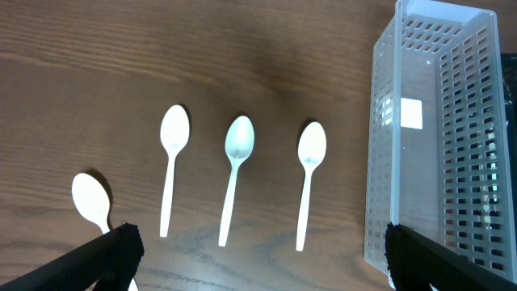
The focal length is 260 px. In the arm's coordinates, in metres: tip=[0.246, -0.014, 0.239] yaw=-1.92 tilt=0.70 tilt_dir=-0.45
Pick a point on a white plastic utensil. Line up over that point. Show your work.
White plastic utensil: pixel (239, 142)
Spot straight below the gripper: (242, 218)
Error right in the picture ~ -0.007 m
Error up in the picture ~ 0.096 m
Picture right, in the arm's axes = (cos(yaw), sin(yaw)) = (cos(-1.92), sin(-1.92)) = (-0.342, -0.940)
Picture up, in the arm's axes = (-sin(yaw), cos(yaw)) = (0.940, -0.342)
Move = error right * picture right + error up * picture up = -0.007 * (-0.342, -0.940) + 0.096 * (0.940, -0.342) = (0.093, -0.026) m
Target = tip + move = (0.246, -0.014) + (0.093, -0.026) = (0.339, -0.040) m
Length of the move = sqrt(0.093**2 + (-0.026)**2) = 0.097 m
Lined up already (within 0.02 m)? 0.097 >= 0.02, so no
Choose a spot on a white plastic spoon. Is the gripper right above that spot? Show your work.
White plastic spoon: pixel (89, 192)
Spot straight below the gripper: (242, 218)
Error right in the picture ~ -0.190 m
Error up in the picture ~ 0.028 m
Picture right, in the arm's axes = (cos(yaw), sin(yaw)) = (cos(-1.92), sin(-1.92)) = (-0.342, -0.940)
Picture up, in the arm's axes = (-sin(yaw), cos(yaw)) = (0.940, -0.342)
Move = error right * picture right + error up * picture up = -0.190 * (-0.342, -0.940) + 0.028 * (0.940, -0.342) = (0.091, 0.169) m
Target = tip + move = (0.246, -0.014) + (0.091, 0.169) = (0.337, 0.155) m
Length of the move = sqrt(0.091**2 + 0.169**2) = 0.192 m
Lined up (within 0.02 m)? 0.192 >= 0.02, so no
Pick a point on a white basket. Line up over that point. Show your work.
White basket: pixel (439, 189)
Spot straight below the gripper: (242, 218)
Error right in the picture ~ 0.271 m
Error up in the picture ~ 0.040 m
Picture right, in the arm's axes = (cos(yaw), sin(yaw)) = (cos(-1.92), sin(-1.92)) = (-0.342, -0.940)
Picture up, in the arm's axes = (-sin(yaw), cos(yaw)) = (0.940, -0.342)
Move = error right * picture right + error up * picture up = 0.271 * (-0.342, -0.940) + 0.040 * (0.940, -0.342) = (-0.055, -0.268) m
Target = tip + move = (0.246, -0.014) + (-0.055, -0.268) = (0.191, -0.282) m
Length of the move = sqrt((-0.055)**2 + (-0.268)**2) = 0.274 m
Lined up already (within 0.02 m)? 0.274 >= 0.02, so no
